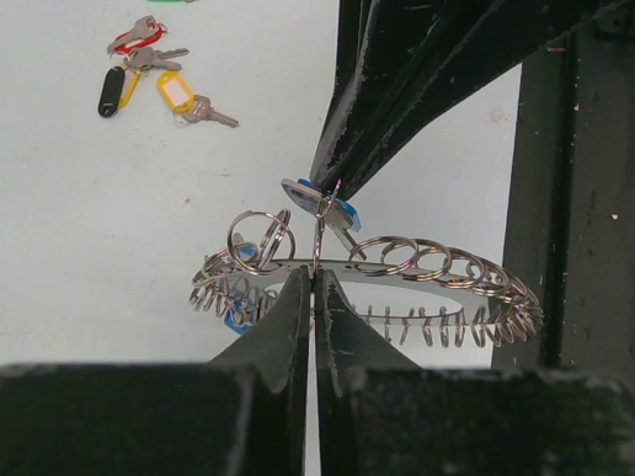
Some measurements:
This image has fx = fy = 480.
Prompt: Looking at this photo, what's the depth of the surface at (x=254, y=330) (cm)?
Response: 9.7 cm

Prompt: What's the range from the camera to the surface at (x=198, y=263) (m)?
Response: 0.373 m

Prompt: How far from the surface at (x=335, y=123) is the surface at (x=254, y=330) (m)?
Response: 0.060 m

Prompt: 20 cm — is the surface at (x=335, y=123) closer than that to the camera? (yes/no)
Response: yes

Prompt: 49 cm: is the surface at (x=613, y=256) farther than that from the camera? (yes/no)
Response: no

